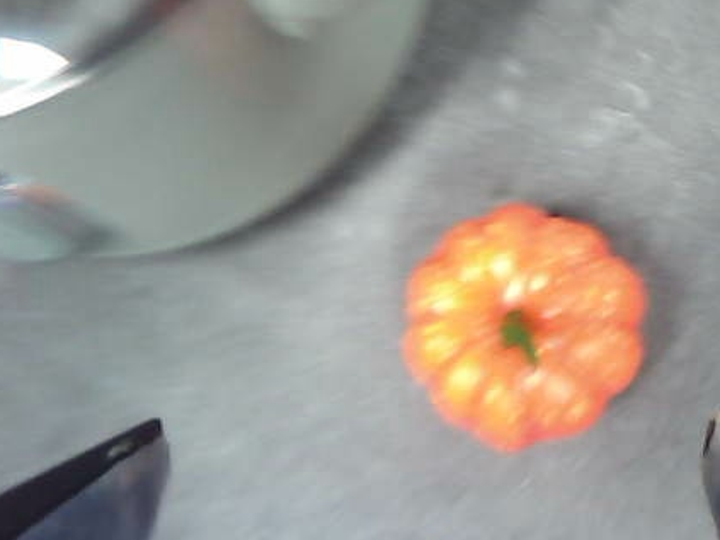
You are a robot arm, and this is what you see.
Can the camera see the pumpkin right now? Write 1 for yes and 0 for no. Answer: 1
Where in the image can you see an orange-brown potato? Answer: Not visible.
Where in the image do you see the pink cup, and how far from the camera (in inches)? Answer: Pink cup not visible.
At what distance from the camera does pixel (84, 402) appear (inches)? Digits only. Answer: 13.4
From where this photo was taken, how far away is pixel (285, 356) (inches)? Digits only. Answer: 12.5
